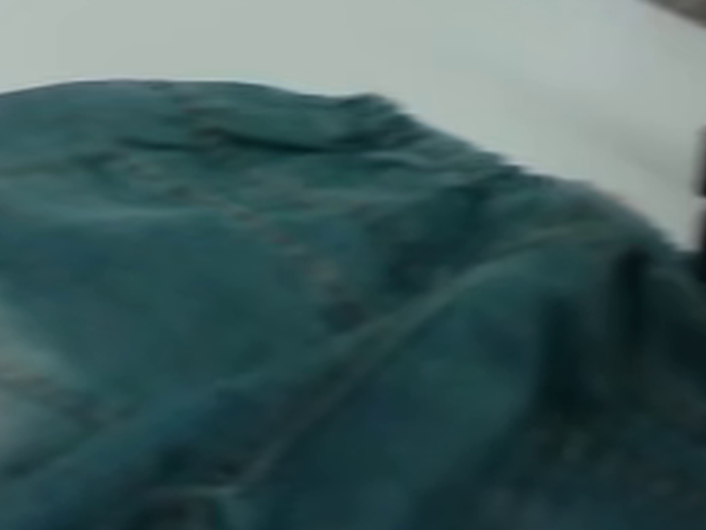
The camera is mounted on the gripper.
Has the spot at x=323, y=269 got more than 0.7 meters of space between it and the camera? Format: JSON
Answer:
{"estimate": false}
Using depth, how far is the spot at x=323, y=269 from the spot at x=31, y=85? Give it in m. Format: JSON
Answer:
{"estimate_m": 0.13}
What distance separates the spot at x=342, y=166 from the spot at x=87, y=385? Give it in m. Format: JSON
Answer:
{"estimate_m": 0.18}
